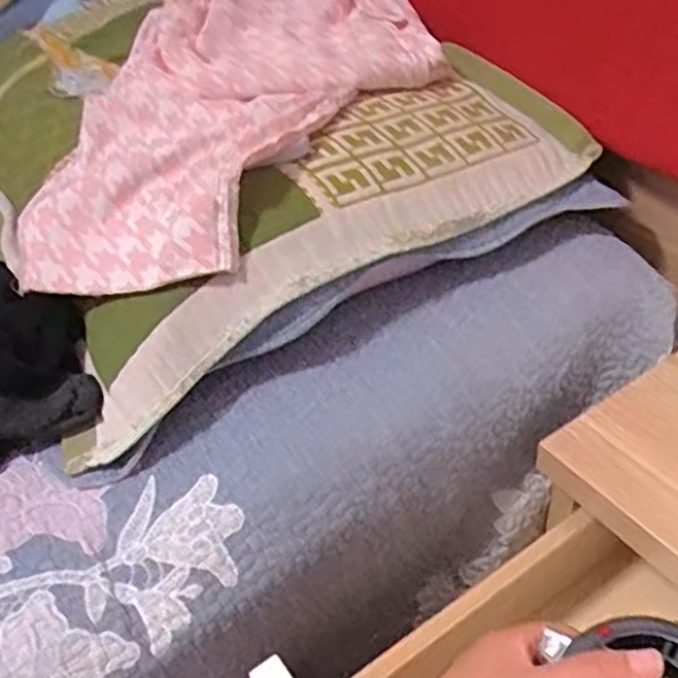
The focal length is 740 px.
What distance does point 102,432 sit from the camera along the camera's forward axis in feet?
1.553

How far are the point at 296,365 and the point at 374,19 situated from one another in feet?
1.105

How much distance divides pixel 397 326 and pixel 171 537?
0.213 metres

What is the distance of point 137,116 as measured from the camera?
58.4 cm

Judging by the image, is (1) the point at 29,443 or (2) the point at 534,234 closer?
(1) the point at 29,443

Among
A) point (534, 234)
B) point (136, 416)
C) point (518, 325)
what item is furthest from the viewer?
point (534, 234)

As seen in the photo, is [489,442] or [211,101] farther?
[211,101]

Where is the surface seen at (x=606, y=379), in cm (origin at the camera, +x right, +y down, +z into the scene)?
(19.6, 3.0, 54.2)

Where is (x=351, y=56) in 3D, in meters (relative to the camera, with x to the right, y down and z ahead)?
(0.011, -0.230, 0.607)

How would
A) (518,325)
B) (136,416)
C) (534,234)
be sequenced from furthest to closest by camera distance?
(534,234) → (518,325) → (136,416)

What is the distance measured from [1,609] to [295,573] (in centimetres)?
16.2

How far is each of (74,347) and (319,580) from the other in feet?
0.746

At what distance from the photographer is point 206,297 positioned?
1.549ft

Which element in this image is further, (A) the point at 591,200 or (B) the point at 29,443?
(A) the point at 591,200

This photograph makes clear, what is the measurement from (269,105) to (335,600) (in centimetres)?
34.9

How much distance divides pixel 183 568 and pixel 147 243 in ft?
0.685

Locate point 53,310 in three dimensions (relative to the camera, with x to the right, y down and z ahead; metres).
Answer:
(-0.195, -0.019, 0.506)

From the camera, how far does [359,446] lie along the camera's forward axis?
46.5 cm

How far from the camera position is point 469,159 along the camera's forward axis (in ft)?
1.776

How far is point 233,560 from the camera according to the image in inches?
16.91

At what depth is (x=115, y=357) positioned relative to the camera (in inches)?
18.86

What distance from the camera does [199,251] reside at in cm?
46.6

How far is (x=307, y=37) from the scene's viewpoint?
656mm
